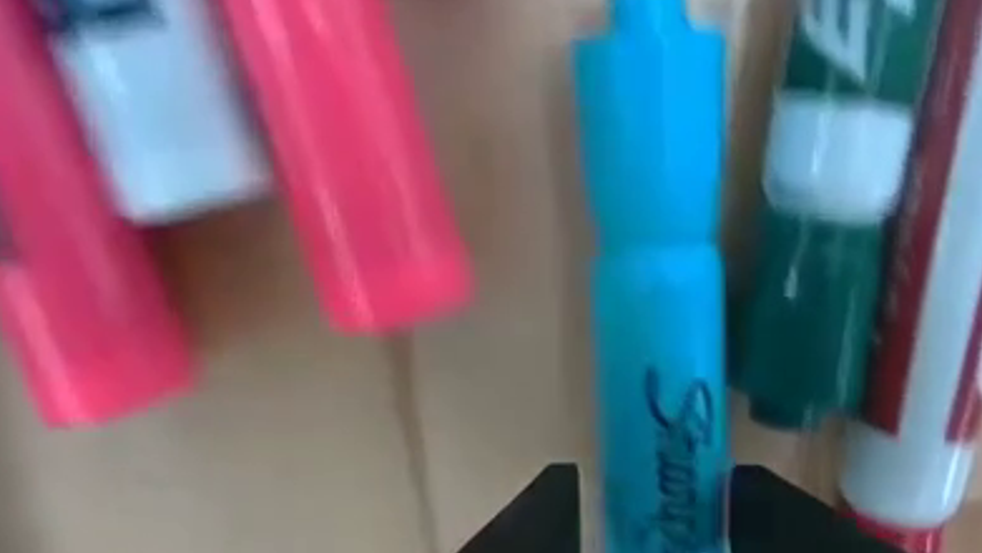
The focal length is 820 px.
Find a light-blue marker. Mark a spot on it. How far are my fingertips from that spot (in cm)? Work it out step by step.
Where the fingertips would meet: at (657, 491), depth ≈ 10.9 cm
Light-blue marker: at (651, 69), depth ≈ 9.0 cm
Forward = object depth - fingertip depth = 9.0 - 10.9 = -1.9 cm
Right of the fingertips ≈ -0.2 cm
Down from the fingertips ≈ -5.0 cm
Distance = √(forward² + right² + down²) = √((-1.9)² + (-0.2)² + (-5.0)²) = 5.4 cm
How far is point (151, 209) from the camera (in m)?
0.089
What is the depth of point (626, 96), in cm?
9.1
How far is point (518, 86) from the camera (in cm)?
10.4
